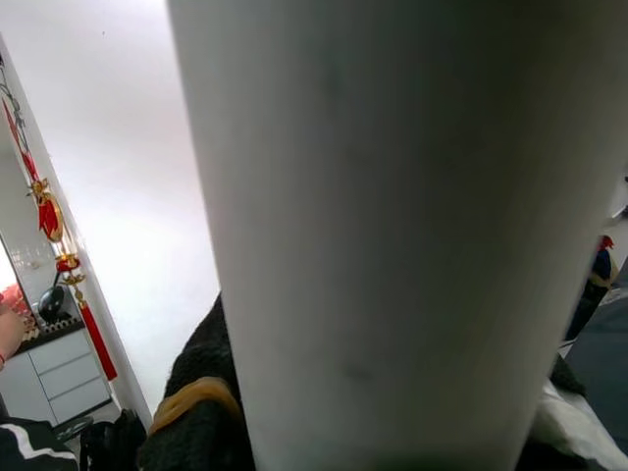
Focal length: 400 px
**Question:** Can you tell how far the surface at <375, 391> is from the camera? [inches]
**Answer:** roughly 2.4 in

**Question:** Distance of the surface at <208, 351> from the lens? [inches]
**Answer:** roughly 2.6 in

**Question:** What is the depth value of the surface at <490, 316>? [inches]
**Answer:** roughly 2.2 in

